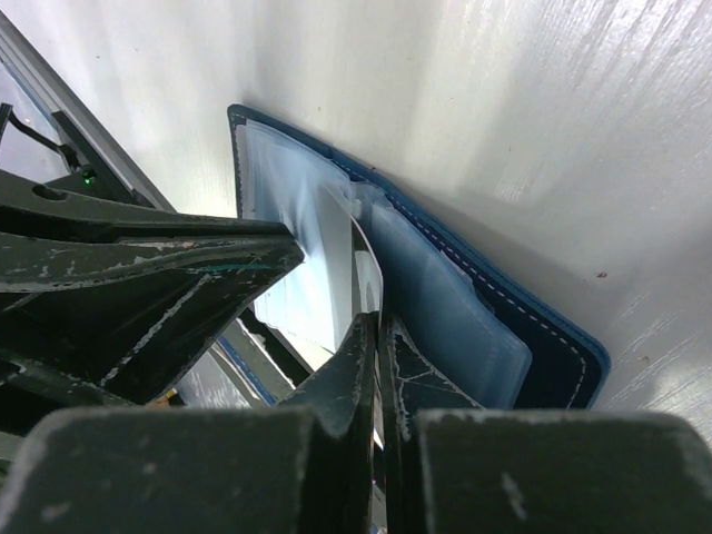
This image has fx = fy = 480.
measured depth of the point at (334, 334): 8.0 inches
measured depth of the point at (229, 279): 6.8 inches
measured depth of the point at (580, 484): 1.2 inches
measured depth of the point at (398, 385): 3.5 inches
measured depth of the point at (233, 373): 15.3 inches
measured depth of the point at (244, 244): 6.7 inches
